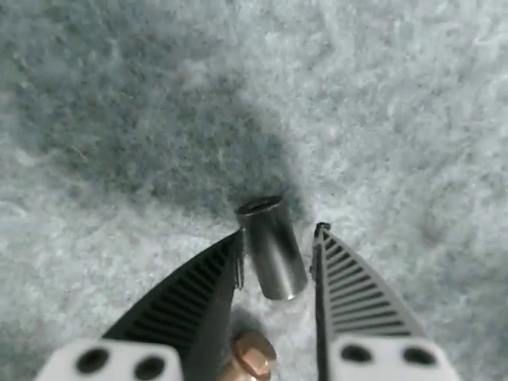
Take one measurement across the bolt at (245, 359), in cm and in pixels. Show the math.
True size ≈ 1.6 cm
Opposite edges: (230, 353), (272, 369)
Size in the image = √((272 - 230)² + (369 - 353)²) = 45 px
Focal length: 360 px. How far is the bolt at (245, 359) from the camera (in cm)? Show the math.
Distance from the camera = focal length × true size / size in the image = 360 × 1.6 / 45 = 12.8 cm
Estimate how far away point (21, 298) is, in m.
0.128
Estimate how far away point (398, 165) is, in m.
0.139
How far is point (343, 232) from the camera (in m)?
0.141
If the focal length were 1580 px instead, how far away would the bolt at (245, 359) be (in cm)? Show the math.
Distance from the camera = focal length × true size / size in the image = 1580 × 1.6 / 45 = 56.2 cm
